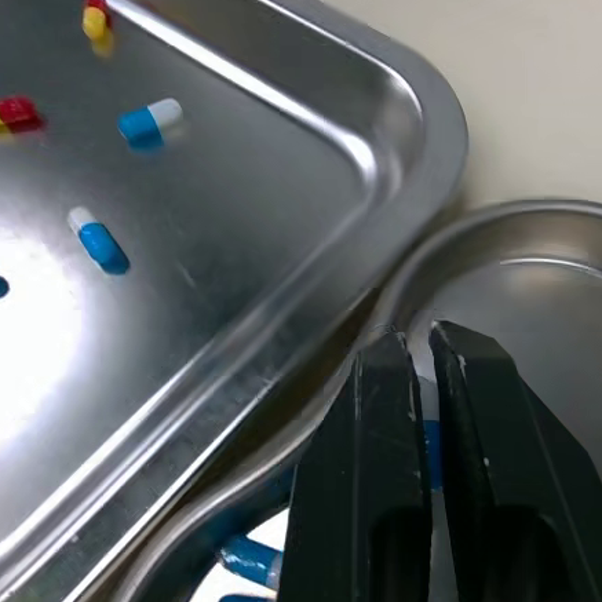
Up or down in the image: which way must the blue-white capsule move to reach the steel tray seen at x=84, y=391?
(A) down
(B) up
A
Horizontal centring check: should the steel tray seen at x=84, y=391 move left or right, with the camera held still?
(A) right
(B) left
A
